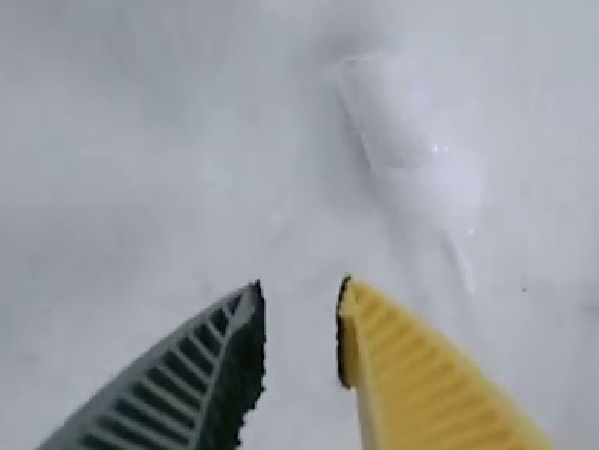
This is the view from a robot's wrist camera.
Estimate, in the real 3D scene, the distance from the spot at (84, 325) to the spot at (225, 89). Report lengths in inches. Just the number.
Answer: 2.7
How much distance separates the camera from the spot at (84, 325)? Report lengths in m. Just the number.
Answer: 0.174
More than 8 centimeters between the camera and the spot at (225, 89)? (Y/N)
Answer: Y
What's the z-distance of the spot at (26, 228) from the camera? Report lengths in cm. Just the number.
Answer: 16.7
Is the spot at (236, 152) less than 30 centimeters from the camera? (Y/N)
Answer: Y
